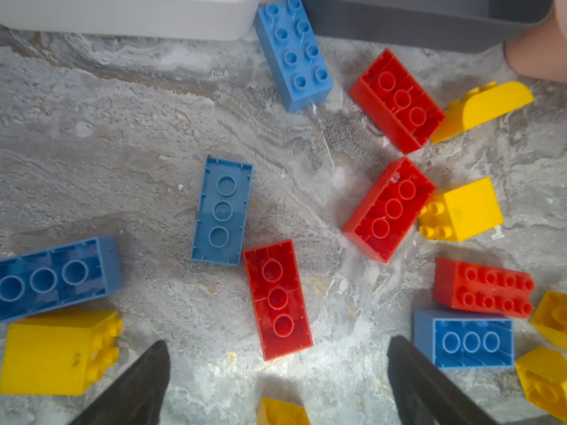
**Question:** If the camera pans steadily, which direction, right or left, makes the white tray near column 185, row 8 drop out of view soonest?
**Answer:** Right

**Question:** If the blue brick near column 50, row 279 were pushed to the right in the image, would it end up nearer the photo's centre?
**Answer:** Yes

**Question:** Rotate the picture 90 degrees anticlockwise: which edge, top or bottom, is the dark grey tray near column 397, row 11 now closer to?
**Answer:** Top

